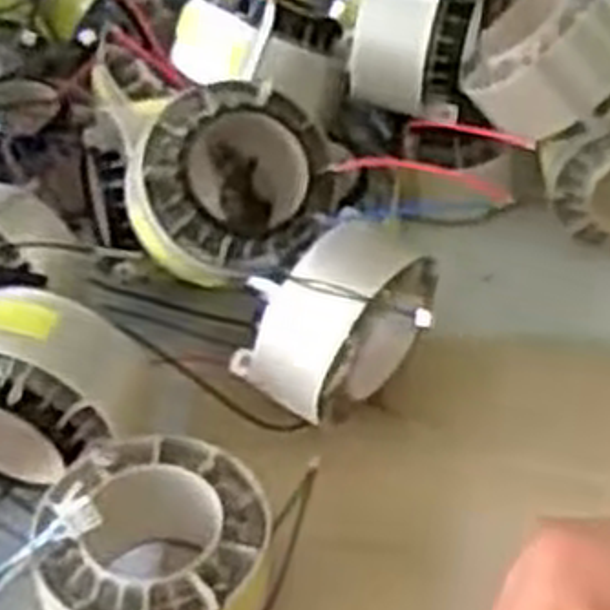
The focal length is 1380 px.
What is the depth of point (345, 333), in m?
0.445
